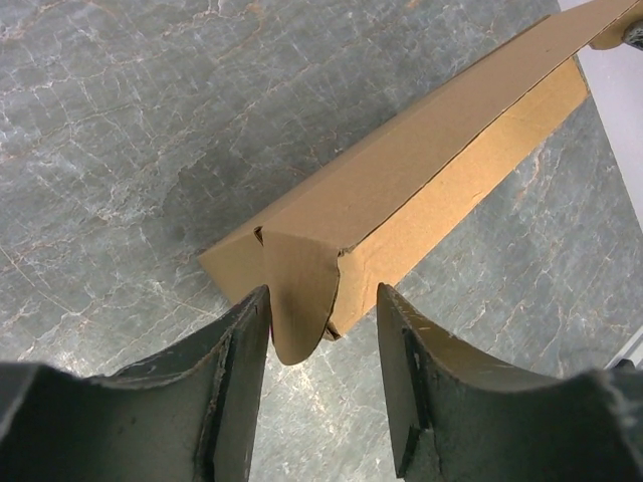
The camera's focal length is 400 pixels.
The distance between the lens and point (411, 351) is 3.5 inches.
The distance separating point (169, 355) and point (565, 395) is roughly 2.9 inches.
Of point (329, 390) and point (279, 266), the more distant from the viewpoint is point (329, 390).
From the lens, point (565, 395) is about 1.4 inches away.
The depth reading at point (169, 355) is 3.2 inches.
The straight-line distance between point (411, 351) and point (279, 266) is 2.9 inches.
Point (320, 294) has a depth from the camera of 5.0 inches.
